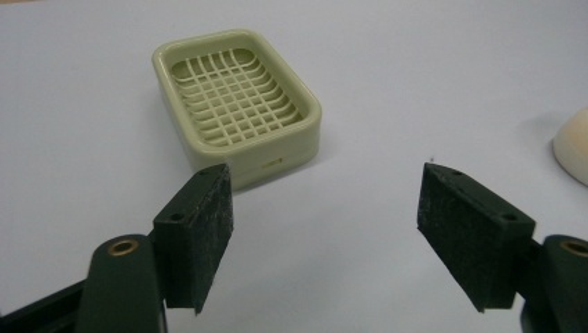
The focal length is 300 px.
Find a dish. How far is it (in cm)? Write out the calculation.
Location: (236, 104)
Edges: (178, 127), (297, 78)
Size in the image = sqrt((297 - 178)^2 + (127 - 78)^2) = 129 px
Physical size ≈ 8.5 cm
Distance from the camera = focal length * physical size / size in the image = 300 * 8.5 / 129 = 19.8 cm
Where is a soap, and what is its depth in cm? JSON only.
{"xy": [572, 146], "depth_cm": 20.1}
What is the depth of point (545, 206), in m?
0.192
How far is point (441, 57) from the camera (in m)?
0.294
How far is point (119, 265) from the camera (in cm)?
6.0
